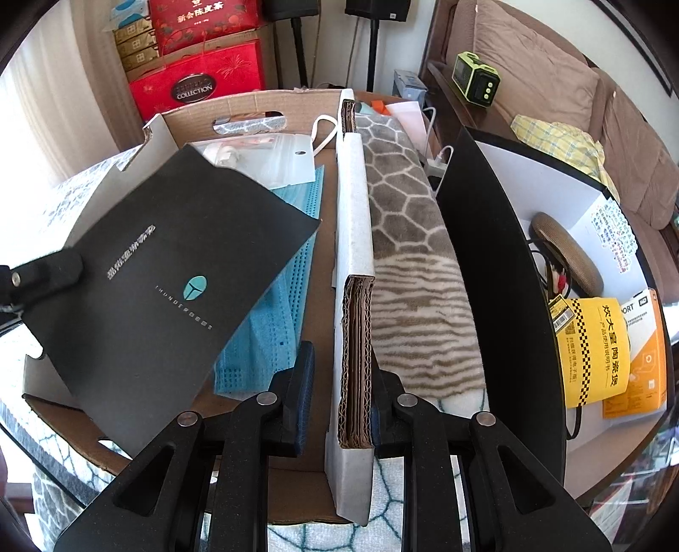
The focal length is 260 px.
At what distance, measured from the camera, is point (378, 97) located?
594mm

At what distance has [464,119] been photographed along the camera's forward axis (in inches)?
14.66

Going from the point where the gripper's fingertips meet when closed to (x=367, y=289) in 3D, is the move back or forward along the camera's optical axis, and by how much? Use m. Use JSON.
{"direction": "back", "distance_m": 0.041}

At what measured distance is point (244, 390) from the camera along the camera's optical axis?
0.114 meters

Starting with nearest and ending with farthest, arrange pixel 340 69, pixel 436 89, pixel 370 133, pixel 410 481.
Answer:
pixel 410 481, pixel 370 133, pixel 436 89, pixel 340 69

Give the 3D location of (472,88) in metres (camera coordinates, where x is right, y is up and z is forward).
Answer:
(0.266, 0.371, 0.345)

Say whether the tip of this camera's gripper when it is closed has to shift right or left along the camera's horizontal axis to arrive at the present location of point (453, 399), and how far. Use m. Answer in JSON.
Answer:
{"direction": "right", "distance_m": 0.065}

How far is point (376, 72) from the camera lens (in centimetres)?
76.3

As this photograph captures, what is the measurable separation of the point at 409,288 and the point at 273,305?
0.082 meters

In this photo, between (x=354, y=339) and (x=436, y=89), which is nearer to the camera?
(x=354, y=339)

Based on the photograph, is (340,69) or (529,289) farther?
(340,69)

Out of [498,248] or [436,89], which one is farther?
[436,89]

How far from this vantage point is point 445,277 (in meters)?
0.160

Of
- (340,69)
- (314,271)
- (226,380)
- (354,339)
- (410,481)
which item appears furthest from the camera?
(340,69)

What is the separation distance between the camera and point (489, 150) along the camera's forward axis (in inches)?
9.08

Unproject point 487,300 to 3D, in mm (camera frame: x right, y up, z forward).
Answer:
(122, -15, 183)

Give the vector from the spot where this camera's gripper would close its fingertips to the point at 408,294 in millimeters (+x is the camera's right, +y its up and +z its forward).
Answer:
(43, 29, 24)

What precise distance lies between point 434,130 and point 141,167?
0.643 meters

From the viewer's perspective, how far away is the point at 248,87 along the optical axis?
45.7 cm

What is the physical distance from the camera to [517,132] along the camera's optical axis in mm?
504

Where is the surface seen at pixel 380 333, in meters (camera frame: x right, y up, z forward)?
(0.026, -0.029, 0.141)

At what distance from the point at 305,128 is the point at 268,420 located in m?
0.218

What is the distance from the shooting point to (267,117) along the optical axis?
190 millimetres

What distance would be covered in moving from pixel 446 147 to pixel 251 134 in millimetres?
362

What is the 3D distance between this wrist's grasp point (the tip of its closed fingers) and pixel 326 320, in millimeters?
19

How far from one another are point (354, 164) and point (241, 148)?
13.0 centimetres

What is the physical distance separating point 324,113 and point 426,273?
0.154 m
